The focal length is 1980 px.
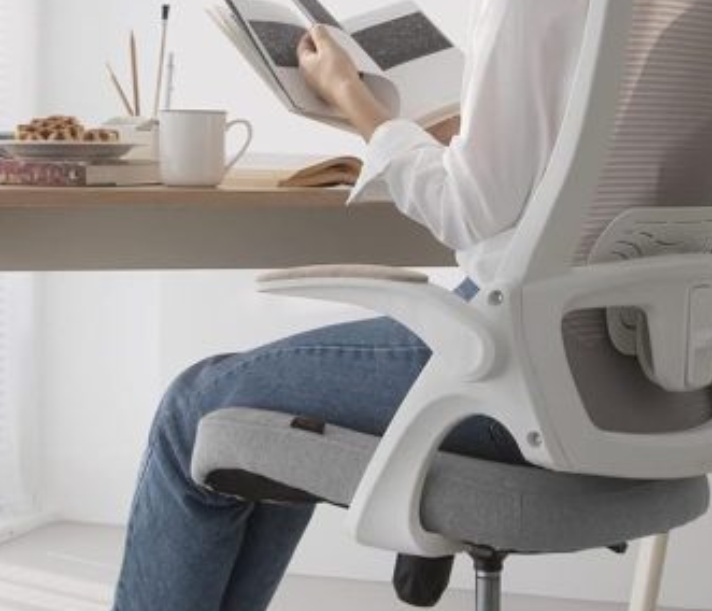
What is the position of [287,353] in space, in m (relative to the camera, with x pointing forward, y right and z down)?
(2.13, -0.07, 0.05)

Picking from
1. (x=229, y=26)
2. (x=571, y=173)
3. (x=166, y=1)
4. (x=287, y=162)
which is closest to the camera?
(x=571, y=173)

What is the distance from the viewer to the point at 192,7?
390 centimetres

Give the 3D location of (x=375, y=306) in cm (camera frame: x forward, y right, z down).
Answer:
(198, 2, 0)

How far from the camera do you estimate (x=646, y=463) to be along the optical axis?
197 cm

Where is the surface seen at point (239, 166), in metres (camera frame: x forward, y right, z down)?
(3.00, -0.17, -0.21)

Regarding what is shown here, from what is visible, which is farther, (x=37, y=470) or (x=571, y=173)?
(x=37, y=470)

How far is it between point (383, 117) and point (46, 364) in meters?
2.34

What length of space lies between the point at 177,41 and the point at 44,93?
548mm

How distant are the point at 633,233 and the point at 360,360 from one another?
33 centimetres

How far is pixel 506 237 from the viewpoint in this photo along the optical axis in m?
1.95

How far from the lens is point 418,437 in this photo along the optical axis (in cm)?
196

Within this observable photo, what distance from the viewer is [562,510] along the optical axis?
1.97 m

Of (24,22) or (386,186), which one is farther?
(24,22)

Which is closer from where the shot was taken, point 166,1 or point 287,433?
point 287,433

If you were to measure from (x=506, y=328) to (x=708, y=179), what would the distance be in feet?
1.00

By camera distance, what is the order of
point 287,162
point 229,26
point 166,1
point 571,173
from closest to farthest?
1. point 571,173
2. point 229,26
3. point 287,162
4. point 166,1

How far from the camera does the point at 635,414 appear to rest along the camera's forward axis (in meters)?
2.01

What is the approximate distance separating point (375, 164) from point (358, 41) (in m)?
0.40

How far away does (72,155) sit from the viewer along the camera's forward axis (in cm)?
226

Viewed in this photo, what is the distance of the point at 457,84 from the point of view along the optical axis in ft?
7.82

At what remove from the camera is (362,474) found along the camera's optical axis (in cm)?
200

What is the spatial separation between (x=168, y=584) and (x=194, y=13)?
70.3 inches
